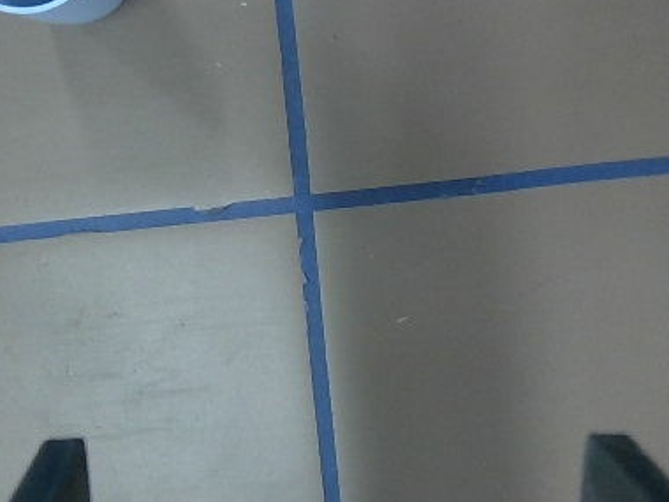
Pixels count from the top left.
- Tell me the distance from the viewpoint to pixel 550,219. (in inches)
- Seen from the camera, pixel 550,219 lies at a depth of 18.8 inches.
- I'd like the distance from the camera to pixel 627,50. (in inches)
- In camera coordinates, pixel 627,50 has a depth of 18.4 inches.
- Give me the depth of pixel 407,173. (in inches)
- Pixel 407,173 is at a depth of 18.6 inches.
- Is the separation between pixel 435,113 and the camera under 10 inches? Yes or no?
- no
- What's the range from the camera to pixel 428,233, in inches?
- From the lens, pixel 428,233 is about 18.8 inches away.
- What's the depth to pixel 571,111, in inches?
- The range from the camera to pixel 571,111 is 18.5 inches.
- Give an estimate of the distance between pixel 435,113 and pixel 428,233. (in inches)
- The distance from pixel 435,113 to pixel 428,233 is 2.7 inches.
